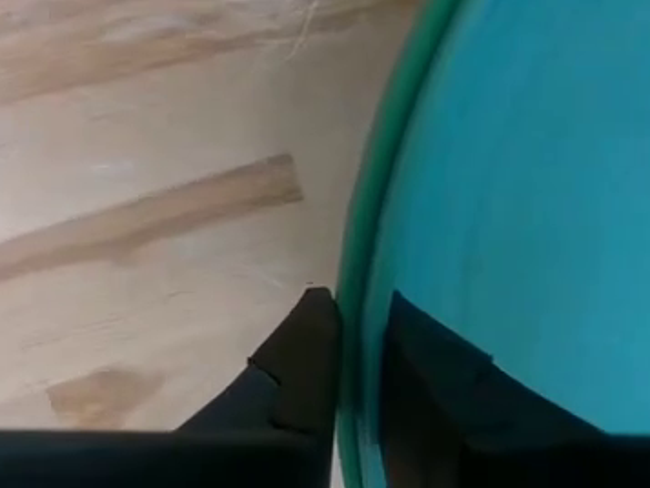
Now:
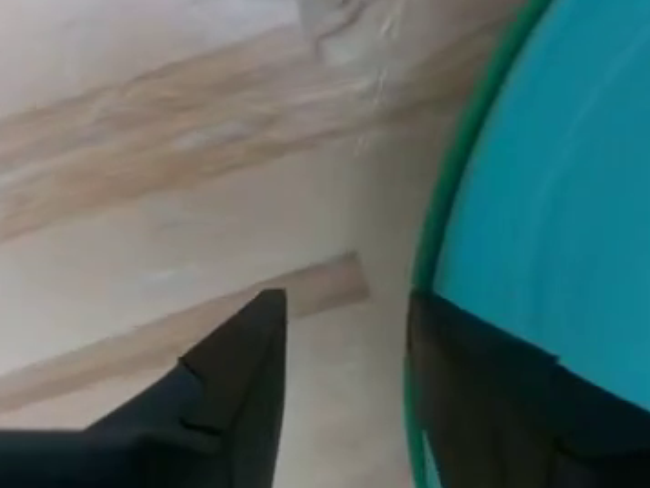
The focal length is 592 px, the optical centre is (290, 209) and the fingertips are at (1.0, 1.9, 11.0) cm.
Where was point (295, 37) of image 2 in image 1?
out of view
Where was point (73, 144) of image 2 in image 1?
[5, 30]
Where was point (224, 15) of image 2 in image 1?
out of view
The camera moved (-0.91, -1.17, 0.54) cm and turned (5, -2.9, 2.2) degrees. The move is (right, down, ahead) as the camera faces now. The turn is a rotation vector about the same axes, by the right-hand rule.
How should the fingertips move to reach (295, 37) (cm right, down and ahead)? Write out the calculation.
In image 1: out of view, so can't triangulate
Depth by eye ≈ 13.5 cm
Right of the camera = (x − centre x) × depth ÷ focal length = (295 − 290) × 13.5 ÷ 592 = 0.1 cm
Down from the camera = (y − centre y) × depth ÷ focal length = (37 − 209) × 13.5 ÷ 592 = -3.9 cm
From the fingertips = (right, down, depth) − fingertips = (0.1, -3.9, 13.5) − (1.0, 1.9, 11.0) = (-0.9, -5.8, 2.5) cm
Would closing now pinch that exact spot? no
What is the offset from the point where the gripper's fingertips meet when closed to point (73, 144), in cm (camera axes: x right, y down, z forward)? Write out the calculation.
In image 1: (5, 30)
Lens distortion: small
Corrected for the turn = (5, 30) rotated by (-5, 2.9, -2.2) degrees = (41, 98)
Shift in y = 98 − 144 = -46 px
Pixels from centre = 98 − 209 = -111 px
Depth = (focal length × move down − pixels from centre × move ahead) ÷ shift = (592 × (-1.17) − (-111) × 0.54) ÷ (-46) = (-692.64 − (-59.94)) ÷ (-46) = -632.7 ÷ (-46) = 13.8 cm
Right of the camera = (x − centre x) × depth ÷ focal length = (73 − 290) × 13.8 ÷ 592 = -5.1 cm
Down from the camera = (y − centre y) × depth ÷ focal length = (144 − 209) × 13.8 ÷ 592 = -1.5 cm
From the fingertips = (right, down, depth) − fingertips = (-5.1, -1.5, 13.8) − (1.0, 1.9, 11.0) = (-6.1, -3.4, 2.8) cm
Would closing now pinch that exact spot? no
